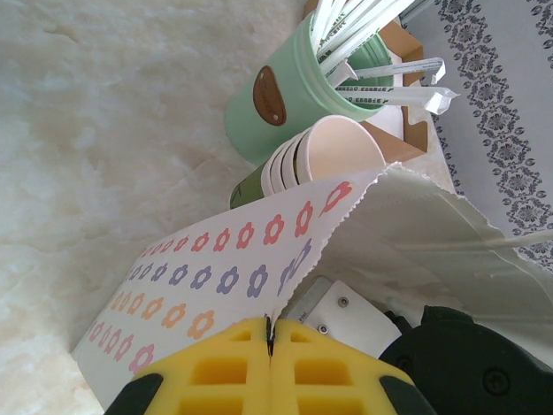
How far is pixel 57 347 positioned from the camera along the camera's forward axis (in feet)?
0.88

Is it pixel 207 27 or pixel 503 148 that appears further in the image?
pixel 503 148

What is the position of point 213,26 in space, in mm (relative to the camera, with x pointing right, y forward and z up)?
(-77, 425, 223)

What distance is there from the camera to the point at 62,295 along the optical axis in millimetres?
278

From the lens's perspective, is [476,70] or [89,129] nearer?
[89,129]

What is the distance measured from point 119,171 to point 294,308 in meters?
0.23

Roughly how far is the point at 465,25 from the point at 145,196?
2.225 feet

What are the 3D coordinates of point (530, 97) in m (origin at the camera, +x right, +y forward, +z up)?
(0.439, 0.607, 0.190)

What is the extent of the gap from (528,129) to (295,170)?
0.57 metres

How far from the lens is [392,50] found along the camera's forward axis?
0.60m

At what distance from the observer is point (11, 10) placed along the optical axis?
0.30 m

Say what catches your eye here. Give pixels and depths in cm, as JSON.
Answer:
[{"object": "white flower-printed paper bag", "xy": [231, 279], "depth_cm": 13.9}]

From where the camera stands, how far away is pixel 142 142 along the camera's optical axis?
0.34 m

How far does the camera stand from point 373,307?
0.19 m

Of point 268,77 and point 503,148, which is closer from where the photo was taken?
point 268,77

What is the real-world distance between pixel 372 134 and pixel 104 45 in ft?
1.11

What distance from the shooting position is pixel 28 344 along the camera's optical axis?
0.26 metres

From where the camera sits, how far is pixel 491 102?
65.5cm
